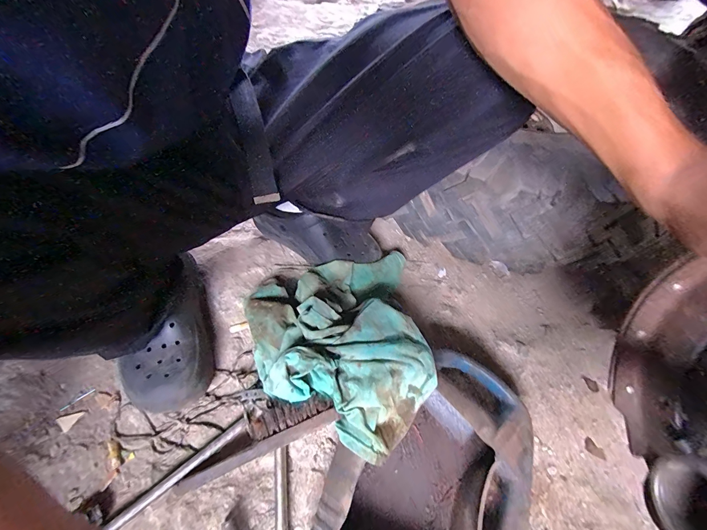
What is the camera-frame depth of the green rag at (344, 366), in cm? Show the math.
Edges: (321, 264), (374, 465)
Physical size parallel to the image plane ≈ 31.0 cm
Size in pixels = √((374 − 321)² + (465 − 264)²) = 208 px
Focal length ≈ 330 px
Distance from the camera = focal length × physical size / size in pixels = 330 × 31.0 / 208 = 49.2 cm
